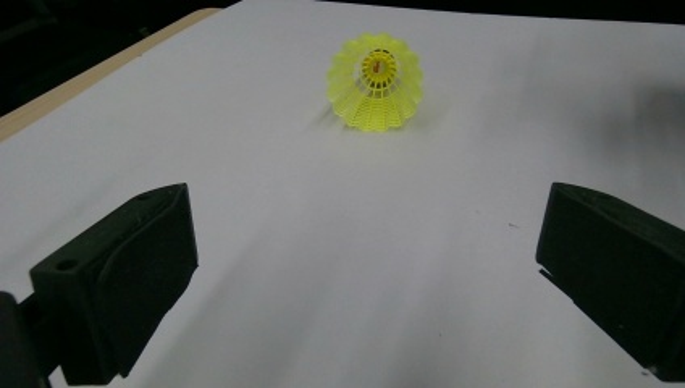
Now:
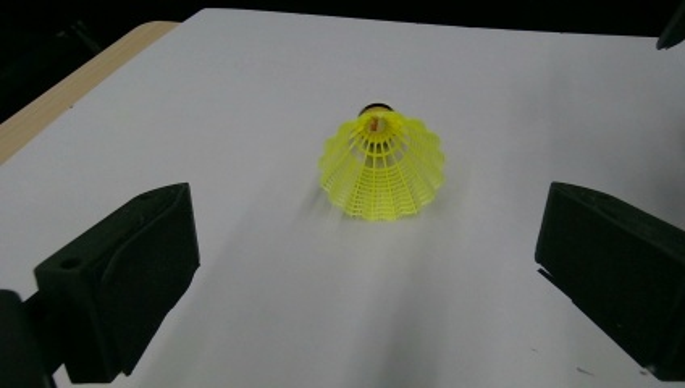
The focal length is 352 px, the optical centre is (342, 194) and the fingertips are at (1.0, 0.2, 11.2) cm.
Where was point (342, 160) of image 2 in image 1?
[346, 86]
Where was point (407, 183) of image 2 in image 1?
[397, 106]
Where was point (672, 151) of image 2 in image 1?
[628, 101]
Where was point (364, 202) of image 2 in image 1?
[361, 119]
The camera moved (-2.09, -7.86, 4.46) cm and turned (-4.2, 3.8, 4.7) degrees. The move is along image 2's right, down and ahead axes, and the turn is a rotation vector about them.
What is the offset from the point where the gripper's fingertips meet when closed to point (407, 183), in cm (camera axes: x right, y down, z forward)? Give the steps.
Match in image 1: (397, 106)
Lens distortion: small
Corrected for the turn = (397, 106) rotated by (4.2, -3.8, -4.7) degrees = (366, 75)
Parallax in y = 75 − 183 = -108 px
Pixels from centre = 75 − 194 = -119 px
Depth = (focal length × move down − pixels from centre × move ahead) / parallax = (352 × (-7.86) − (-119) × 4.46) / (-108) = (-2766.72 − (-530.74)) / (-108) = -2235.98 / (-108) = 20.7 cm
Right of the camera = (x − centre x) × depth / focal length = (407 − 342) × 20.7 / 352 = 3.8 cm
Down from the camera = (y − centre y) × depth / focal length = (183 − 194) × 20.7 / 352 = -0.6 cm
From the fingertips = (right, down, depth) − fingertips = (3.8, -0.6, 20.7) − (1.0, 0.2, 11.2) = (2.8, -0.8, 9.5) cm
Would closing now pinch that exact spot? no
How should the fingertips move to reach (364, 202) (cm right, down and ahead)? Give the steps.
Match in image 1: (361, 119)
Lens distortion: small
Corrected for the turn = (361, 119) rotated by (4.2, -3.8, -4.7) degrees = (330, 91)
Parallax in y = 91 − 202 = -111 px
Pixels from centre = 91 − 194 = -103 px
Depth = (focal length × move down − pixels from centre × move ahead) / parallax = (352 × (-7.86) − (-103) × 4.46) / (-111) = (-2766.72 − (-459.38)) / (-111) = -2307.34 / (-111) = 20.8 cm
Right of the camera = (x − centre x) × depth / focal length = (364 − 342) × 20.8 / 352 = 1.3 cm
Down from the camera = (y − centre y) × depth / focal length = (202 − 194) × 20.8 / 352 = 0.5 cm
From the fingertips = (right, down, depth) − fingertips = (1.3, 0.5, 20.8) − (1.0, 0.2, 11.2) = (0.3, 0.3, 9.6) cm
Would closing now pinch that exact spot? no
